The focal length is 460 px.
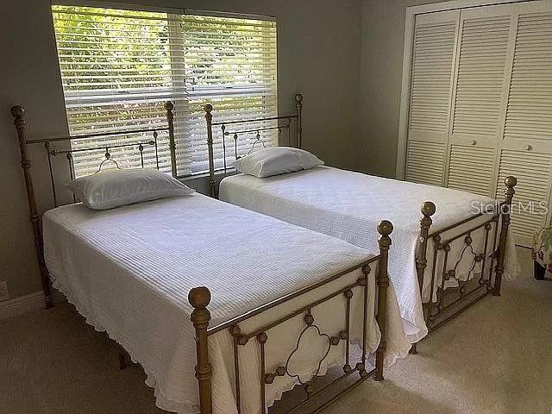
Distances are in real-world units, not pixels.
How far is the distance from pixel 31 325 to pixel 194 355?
65.4 inches

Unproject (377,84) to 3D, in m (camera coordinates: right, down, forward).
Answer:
(0.96, -1.16, 4.35)

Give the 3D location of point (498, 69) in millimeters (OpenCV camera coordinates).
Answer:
(1718, -1064, 3551)

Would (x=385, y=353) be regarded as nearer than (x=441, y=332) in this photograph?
Yes

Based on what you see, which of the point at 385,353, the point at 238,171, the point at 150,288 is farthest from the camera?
the point at 238,171

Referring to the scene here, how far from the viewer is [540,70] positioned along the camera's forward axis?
335 centimetres

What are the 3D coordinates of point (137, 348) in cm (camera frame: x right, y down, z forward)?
(-55, 56, 182)

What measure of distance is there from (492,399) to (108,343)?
1927 mm

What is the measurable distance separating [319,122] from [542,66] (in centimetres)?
179

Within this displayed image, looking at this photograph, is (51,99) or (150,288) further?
(51,99)

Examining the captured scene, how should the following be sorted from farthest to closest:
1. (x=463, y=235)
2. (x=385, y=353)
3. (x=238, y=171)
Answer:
1. (x=238, y=171)
2. (x=463, y=235)
3. (x=385, y=353)

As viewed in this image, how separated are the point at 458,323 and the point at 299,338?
1.31 metres

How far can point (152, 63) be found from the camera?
10.0 feet

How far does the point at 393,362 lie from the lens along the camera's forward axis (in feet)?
7.11

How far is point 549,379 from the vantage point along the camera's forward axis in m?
2.14

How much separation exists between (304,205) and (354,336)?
102cm

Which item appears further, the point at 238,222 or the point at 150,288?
the point at 238,222

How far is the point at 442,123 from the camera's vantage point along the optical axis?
3980 millimetres

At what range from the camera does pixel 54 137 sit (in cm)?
273

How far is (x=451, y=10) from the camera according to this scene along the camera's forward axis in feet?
12.1

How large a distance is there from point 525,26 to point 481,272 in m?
1.90

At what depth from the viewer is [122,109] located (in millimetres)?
2969

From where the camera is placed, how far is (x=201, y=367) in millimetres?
1413
